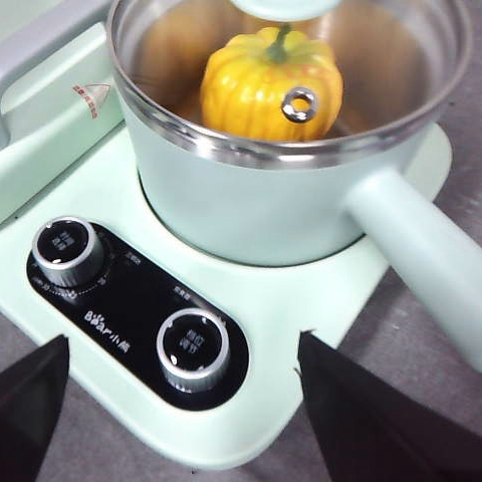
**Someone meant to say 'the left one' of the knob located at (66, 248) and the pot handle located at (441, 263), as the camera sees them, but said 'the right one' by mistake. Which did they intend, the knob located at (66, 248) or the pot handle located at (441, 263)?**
the knob

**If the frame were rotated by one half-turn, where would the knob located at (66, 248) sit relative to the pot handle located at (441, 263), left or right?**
right

